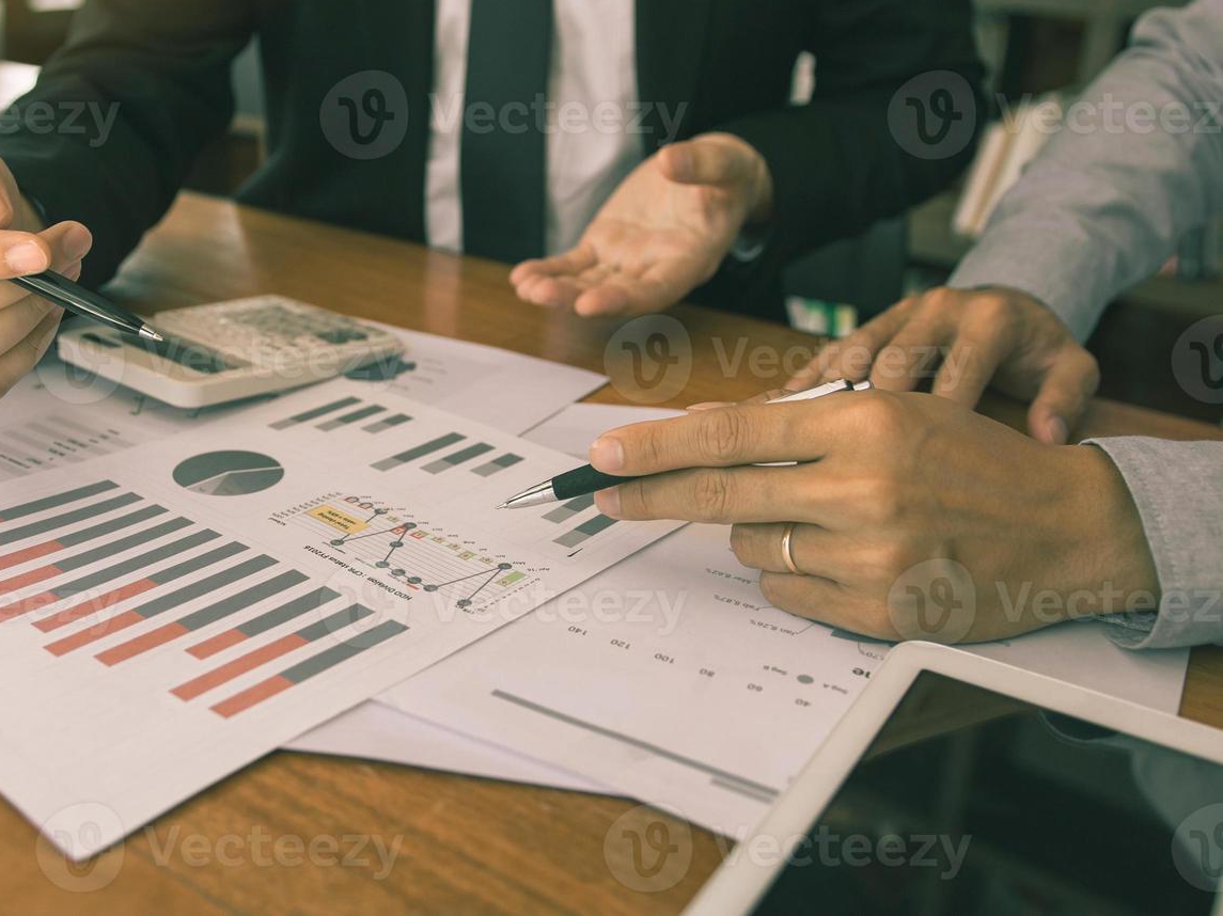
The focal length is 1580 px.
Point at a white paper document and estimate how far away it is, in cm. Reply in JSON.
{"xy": [193, 591], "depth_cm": 49.9}
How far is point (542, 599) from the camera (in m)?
0.51
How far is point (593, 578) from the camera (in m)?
0.52
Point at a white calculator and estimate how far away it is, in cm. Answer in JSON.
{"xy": [230, 351], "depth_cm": 65.8}
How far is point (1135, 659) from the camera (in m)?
0.49
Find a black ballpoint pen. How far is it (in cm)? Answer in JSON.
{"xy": [605, 482], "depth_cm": 51.6}
